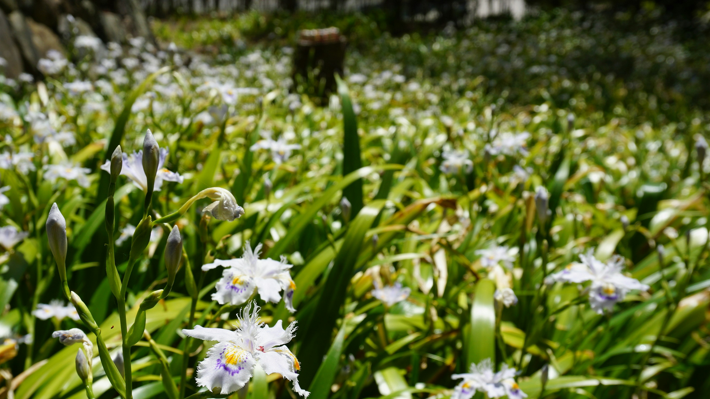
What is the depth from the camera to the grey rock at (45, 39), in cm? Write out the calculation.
Edges: (27, 17), (44, 57)
Actual size parallel to the image plane ~ 9.7 cm
Size in the image = sqrt((44 - 27)**2 + (57 - 17)**2) = 43 px
Focal length ~ 740 px
Depth = focal length * actual size / size in the image = 740 * 9.7 / 43 = 166.9 cm
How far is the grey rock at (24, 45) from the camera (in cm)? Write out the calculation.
Edges: (13, 11), (36, 72)
Actual size parallel to the image plane ~ 13.8 cm
Size in the image = sqrt((36 - 13)**2 + (72 - 11)**2) = 65 px
Depth = focal length * actual size / size in the image = 740 * 13.8 / 65 = 157.1 cm
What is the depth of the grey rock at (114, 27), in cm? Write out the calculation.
Edges: (107, 11), (119, 43)
Actual size parallel to the image plane ~ 9.3 cm
Size in the image = sqrt((119 - 107)**2 + (43 - 11)**2) = 34 px
Depth = focal length * actual size / size in the image = 740 * 9.3 / 34 = 202.4 cm
